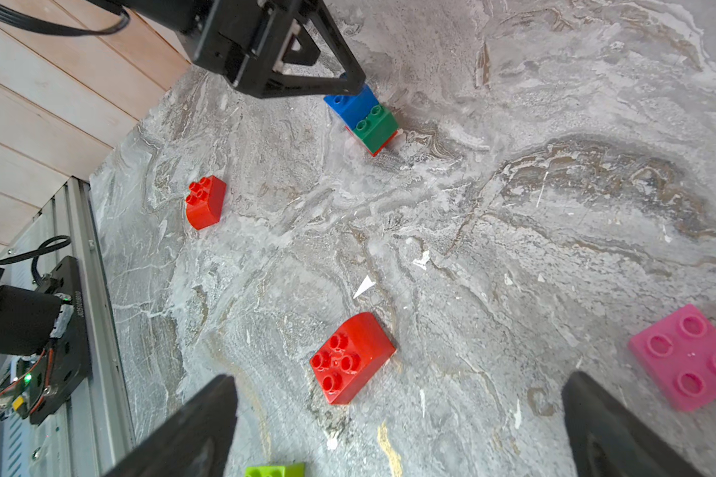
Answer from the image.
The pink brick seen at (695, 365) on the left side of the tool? no
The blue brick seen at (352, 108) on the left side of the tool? yes
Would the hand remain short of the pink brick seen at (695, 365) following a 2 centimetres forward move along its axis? yes
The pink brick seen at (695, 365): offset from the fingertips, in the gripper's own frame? 5.1 inches to the right / 1.6 inches down / 1.7 inches forward
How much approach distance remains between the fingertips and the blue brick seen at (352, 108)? approximately 8.4 inches
